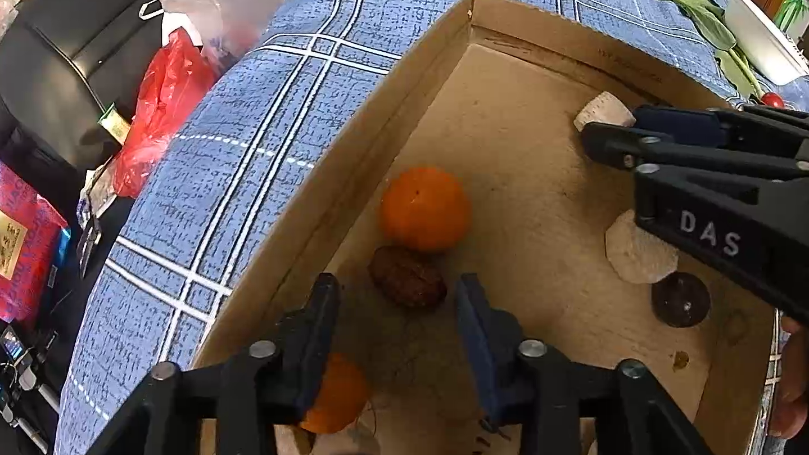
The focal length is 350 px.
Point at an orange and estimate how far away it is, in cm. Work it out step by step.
Location: (426, 207)
Opposite edges: (380, 209), (470, 209)
Size in the image = 470 - 380 = 90 px
Actual size: about 3.4 cm
Distance = focal length * actual size / size in the image = 350 * 3.4 / 90 = 13.2 cm
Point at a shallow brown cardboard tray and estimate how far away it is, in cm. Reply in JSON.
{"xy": [482, 100], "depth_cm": 17.8}
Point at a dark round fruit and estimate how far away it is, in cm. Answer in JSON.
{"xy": [682, 301], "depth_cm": 10.2}
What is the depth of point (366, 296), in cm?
13.1
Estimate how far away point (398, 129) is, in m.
0.156
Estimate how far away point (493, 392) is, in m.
0.064
